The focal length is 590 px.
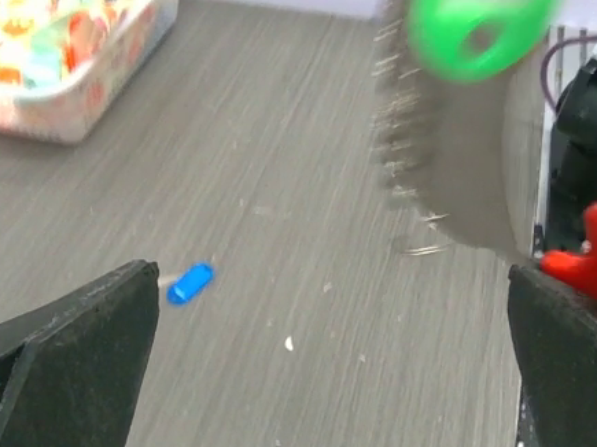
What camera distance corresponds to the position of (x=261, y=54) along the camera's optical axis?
2.578 ft

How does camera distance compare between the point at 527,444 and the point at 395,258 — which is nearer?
the point at 527,444

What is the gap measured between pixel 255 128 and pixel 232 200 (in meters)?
0.115

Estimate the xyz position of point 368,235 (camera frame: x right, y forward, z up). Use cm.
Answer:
(6.9, 57.4, -1.1)

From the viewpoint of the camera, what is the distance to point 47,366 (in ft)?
0.319

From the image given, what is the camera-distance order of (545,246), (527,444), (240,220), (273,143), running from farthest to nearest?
(273,143)
(240,220)
(545,246)
(527,444)

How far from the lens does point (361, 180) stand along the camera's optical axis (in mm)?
622

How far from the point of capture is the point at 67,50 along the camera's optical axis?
0.601 meters

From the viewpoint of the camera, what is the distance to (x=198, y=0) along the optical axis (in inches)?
34.93

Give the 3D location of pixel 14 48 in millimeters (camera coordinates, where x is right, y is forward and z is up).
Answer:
(-337, 722, 209)

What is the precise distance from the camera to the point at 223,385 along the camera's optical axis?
1.592 feet

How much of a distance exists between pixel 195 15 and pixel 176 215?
1.272 ft

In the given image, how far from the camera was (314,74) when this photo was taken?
749mm

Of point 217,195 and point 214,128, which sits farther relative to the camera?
point 214,128

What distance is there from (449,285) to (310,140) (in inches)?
9.39

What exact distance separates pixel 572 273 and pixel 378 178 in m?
0.507

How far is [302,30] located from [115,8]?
268mm

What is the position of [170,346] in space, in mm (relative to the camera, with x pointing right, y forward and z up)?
(-106, 513, -103)

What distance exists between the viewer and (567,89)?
1.619ft

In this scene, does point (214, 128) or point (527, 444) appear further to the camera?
point (214, 128)

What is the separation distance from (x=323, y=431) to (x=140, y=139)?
399 millimetres

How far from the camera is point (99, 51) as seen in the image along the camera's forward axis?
0.615 meters

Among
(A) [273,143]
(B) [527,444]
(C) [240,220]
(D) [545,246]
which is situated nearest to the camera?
(B) [527,444]
